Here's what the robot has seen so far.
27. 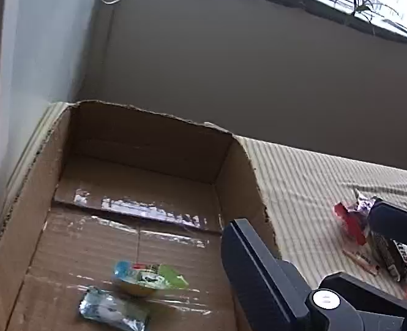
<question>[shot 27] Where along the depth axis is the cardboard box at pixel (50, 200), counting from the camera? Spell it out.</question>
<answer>Twenty-nine centimetres.</answer>
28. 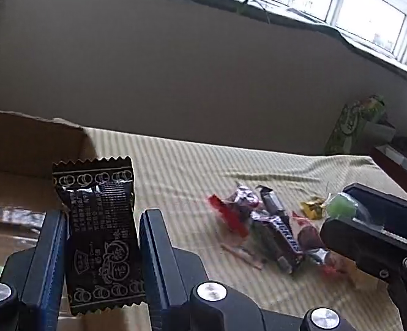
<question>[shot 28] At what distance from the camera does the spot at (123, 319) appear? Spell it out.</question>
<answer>Eighteen centimetres.</answer>
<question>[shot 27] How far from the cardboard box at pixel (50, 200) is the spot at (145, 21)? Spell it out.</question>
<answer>Sixty-three centimetres.</answer>
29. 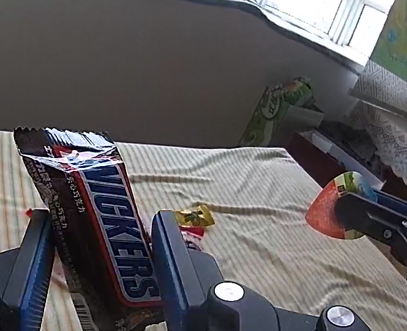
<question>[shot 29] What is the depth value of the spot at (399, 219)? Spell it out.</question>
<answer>Nineteen centimetres.</answer>
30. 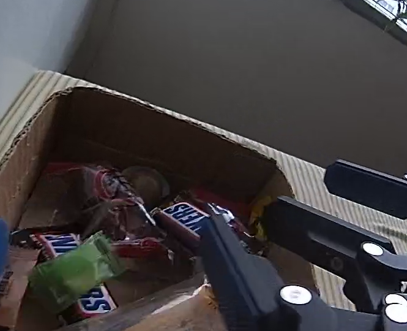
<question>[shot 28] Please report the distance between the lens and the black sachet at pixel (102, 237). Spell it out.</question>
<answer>Twelve centimetres.</answer>
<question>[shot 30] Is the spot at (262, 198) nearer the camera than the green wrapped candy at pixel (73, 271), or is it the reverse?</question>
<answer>The green wrapped candy at pixel (73, 271).</answer>
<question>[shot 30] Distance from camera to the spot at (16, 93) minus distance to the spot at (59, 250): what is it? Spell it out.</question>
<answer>Eleven centimetres.</answer>
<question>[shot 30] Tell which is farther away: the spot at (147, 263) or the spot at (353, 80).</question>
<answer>The spot at (353, 80).</answer>
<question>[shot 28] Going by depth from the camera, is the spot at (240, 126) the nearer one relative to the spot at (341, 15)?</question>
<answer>Yes.</answer>
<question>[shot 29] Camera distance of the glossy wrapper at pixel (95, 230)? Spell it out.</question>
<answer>Ten centimetres.</answer>
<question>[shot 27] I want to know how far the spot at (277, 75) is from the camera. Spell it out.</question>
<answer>Ninety-one centimetres.</answer>
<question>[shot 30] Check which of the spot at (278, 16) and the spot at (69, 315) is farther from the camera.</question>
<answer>The spot at (278, 16).</answer>
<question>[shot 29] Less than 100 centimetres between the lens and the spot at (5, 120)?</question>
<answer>Yes.</answer>
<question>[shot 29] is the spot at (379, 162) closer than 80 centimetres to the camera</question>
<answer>No.</answer>
